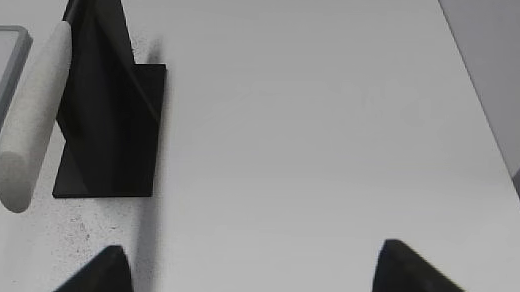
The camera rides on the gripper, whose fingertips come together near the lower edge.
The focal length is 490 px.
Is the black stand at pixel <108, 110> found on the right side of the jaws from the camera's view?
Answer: No
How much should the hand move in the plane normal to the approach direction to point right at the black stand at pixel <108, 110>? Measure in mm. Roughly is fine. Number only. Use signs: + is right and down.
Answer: (-110, 36)
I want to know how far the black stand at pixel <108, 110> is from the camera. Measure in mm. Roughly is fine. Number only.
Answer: 384
